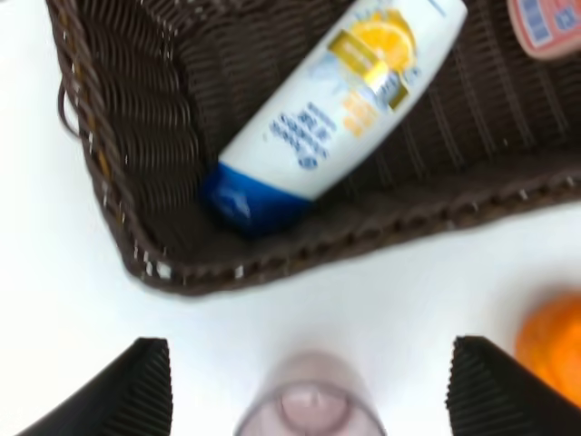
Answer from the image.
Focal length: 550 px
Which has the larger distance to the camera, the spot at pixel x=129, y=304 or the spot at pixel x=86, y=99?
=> The spot at pixel x=129, y=304.
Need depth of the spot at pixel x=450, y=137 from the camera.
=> 334 millimetres.
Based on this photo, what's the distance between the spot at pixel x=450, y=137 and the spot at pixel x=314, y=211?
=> 94 millimetres.
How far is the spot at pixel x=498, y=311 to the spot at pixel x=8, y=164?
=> 318 millimetres.
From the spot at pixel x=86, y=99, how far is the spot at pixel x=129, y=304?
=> 144 millimetres.
